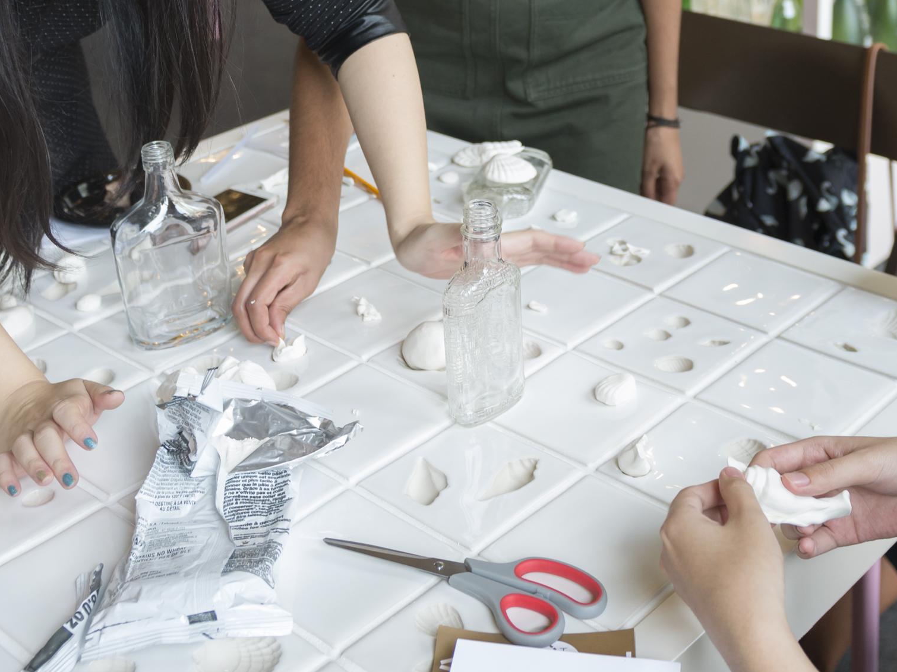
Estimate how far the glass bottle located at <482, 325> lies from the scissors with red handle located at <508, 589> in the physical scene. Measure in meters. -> 0.24 m
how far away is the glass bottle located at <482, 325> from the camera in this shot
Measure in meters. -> 1.32 m
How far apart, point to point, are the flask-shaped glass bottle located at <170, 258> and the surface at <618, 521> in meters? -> 0.51 m
